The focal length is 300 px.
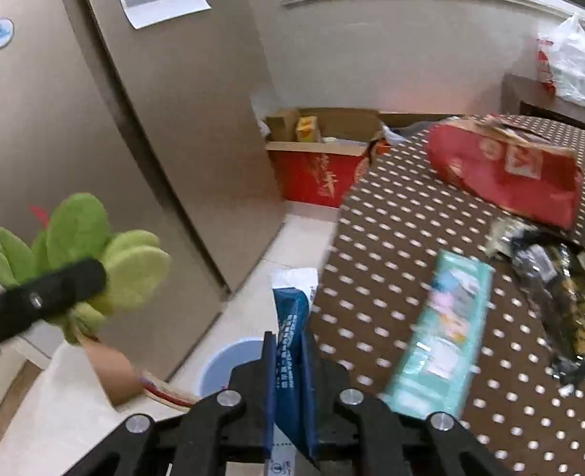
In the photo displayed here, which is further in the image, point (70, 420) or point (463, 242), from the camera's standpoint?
point (70, 420)

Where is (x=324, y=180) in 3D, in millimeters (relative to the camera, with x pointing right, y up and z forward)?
(140, 251, 1273)

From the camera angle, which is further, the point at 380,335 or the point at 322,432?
the point at 380,335

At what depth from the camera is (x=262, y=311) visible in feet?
3.36

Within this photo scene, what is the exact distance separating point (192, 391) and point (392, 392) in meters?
0.93

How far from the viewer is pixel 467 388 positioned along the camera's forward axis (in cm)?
9.9

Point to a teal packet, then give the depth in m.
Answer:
[445,329], 0.117 m

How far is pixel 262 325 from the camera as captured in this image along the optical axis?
3.205ft

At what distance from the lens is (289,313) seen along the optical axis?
5.02 inches

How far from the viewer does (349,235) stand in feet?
0.60

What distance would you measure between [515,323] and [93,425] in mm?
1296

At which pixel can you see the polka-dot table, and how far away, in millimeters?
(498, 425), 82 millimeters

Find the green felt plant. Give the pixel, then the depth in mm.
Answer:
[91, 243], 123 mm

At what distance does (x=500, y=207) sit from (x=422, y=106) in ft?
3.51

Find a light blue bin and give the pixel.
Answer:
(225, 368)

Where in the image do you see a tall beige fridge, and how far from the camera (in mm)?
(91, 128), 513 mm

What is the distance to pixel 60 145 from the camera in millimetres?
455

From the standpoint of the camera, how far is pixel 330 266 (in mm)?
168

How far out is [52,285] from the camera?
92mm

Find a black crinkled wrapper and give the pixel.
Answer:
(569, 300)

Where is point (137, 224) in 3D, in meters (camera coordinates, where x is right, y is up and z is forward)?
(-0.395, 0.042, 0.679)

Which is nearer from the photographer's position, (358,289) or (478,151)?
(358,289)

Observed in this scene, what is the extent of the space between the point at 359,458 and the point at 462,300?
10.0 centimetres
